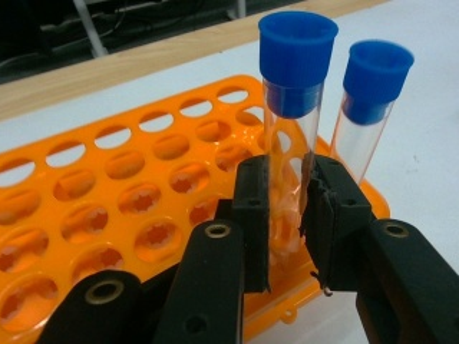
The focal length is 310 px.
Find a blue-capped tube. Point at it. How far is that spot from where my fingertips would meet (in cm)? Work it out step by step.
Where the fingertips would meet: at (286, 190), depth: about 11.2 cm
Blue-capped tube: at (382, 60), depth: about 8.0 cm
Ahead = object depth - fingertip depth = 8.0 - 11.2 = -3.2 cm
Right of the fingertips: about 2.1 cm
Down from the fingertips: about -3.5 cm
Total distance = sqrt(ahead^2 + right^2 + down^2) = sqrt((-3.2)^2 + 2.1^2 + (-3.5)^2) = 5.2 cm
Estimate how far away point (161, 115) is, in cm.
17.0
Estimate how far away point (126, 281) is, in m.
0.061
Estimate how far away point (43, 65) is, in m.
1.451
